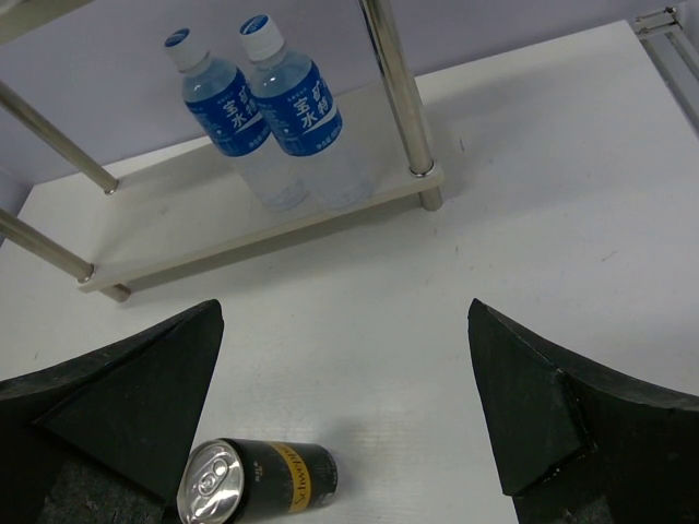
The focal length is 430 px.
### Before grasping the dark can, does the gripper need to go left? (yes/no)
yes

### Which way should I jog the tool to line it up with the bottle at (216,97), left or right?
left

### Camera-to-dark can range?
276 millimeters

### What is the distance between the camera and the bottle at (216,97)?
383 millimeters

